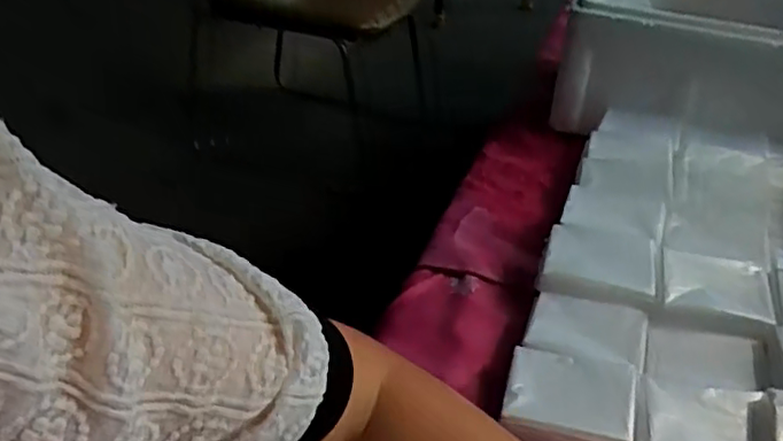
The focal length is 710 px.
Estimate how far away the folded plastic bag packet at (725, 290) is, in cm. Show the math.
Endpoints: (663, 278), (771, 294)
Real size: about 8.8 cm
Size in pixels = sqrt((771 - 663)^2 + (294 - 278)^2) = 109 px
Distance = focal length * real size / size in pixels = 710 * 8.8 / 109 = 57.3 cm
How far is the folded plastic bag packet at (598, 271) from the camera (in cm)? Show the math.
Endpoints: (544, 256), (656, 274)
Real size: about 9.3 cm
Size in pixels = sqrt((656 - 544)^2 + (274 - 256)^2) = 113 px
Distance = focal length * real size / size in pixels = 710 * 9.3 / 113 = 58.4 cm
